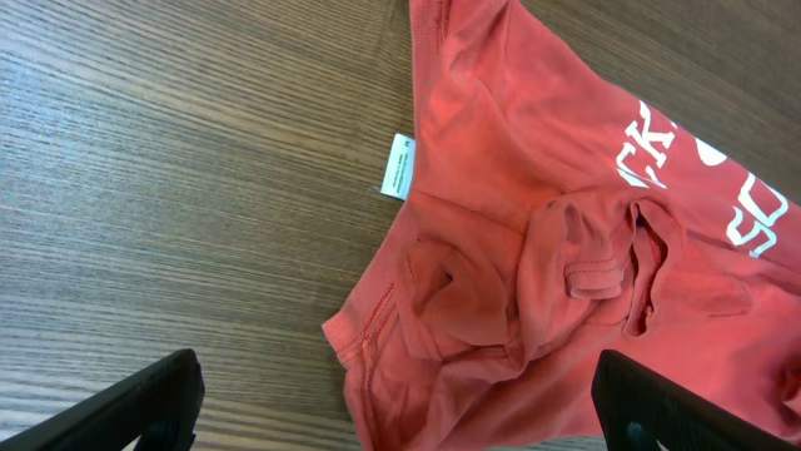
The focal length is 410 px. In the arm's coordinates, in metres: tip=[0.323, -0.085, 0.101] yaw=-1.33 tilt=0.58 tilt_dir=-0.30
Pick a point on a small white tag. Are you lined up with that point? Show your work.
Small white tag: pixel (396, 186)
Where the gripper would land: (326, 299)
Gap right in the picture ≈ 0.036 m
Gap up in the picture ≈ 0.059 m
Picture right, in the arm's axes = (cos(yaw), sin(yaw)) = (cos(-1.33), sin(-1.33)) = (0.238, -0.971)
Picture up, in the arm's axes = (-sin(yaw), cos(yaw)) = (0.971, 0.238)
Move = gap right × picture right + gap up × picture up = 0.036 × (0.238, -0.971) + 0.059 × (0.971, 0.238) = (0.066, -0.021) m
Goal = tip + move = (0.323, -0.085) + (0.066, -0.021) = (0.389, -0.106) m
Distance to move = √(0.066² + (-0.021)²) = 0.069 m
Lined up (within 0.02 m)? 0.069 ≥ 0.02, so no
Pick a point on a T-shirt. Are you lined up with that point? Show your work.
T-shirt: pixel (588, 238)
Where the gripper would land: (326, 299)
Gap right in the picture ≈ 0.151 m
Gap up in the picture ≈ 0.032 m
Picture right, in the arm's axes = (cos(yaw), sin(yaw)) = (cos(-1.33), sin(-1.33)) = (0.238, -0.971)
Picture up, in the arm's axes = (-sin(yaw), cos(yaw)) = (0.971, 0.238)
Move = gap right × picture right + gap up × picture up = 0.151 × (0.238, -0.971) + 0.032 × (0.971, 0.238) = (0.067, -0.139) m
Goal = tip + move = (0.323, -0.085) + (0.067, -0.139) = (0.390, -0.224) m
Distance to move = √(0.067² + (-0.139)²) = 0.154 m
Lined up (within 0.02 m)? 0.154 ≥ 0.02, so no
